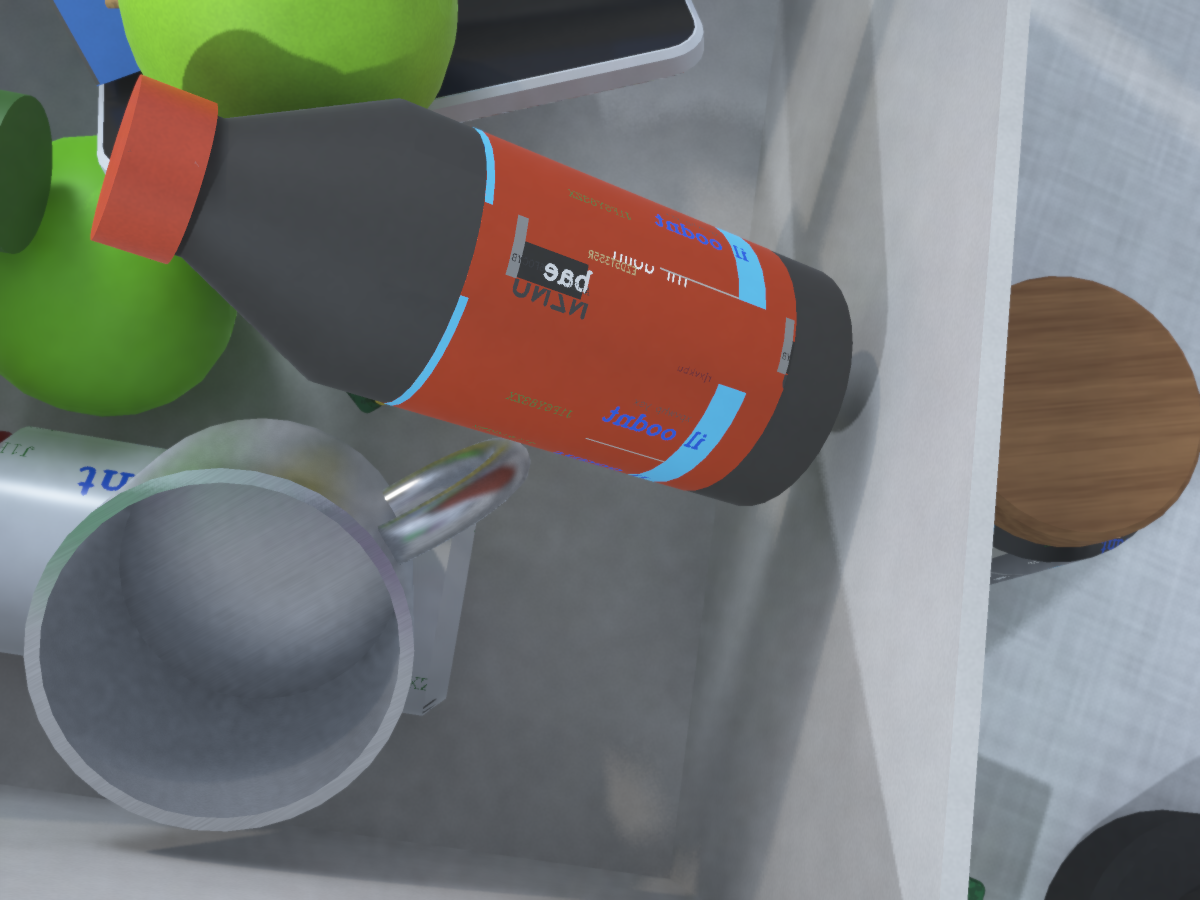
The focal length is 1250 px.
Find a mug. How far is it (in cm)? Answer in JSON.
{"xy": [244, 619], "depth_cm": 33.2}
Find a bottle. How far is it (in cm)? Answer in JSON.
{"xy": [490, 286], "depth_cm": 22.0}
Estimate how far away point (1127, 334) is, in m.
0.336
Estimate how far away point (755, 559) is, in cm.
35.6
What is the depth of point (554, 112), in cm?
45.2
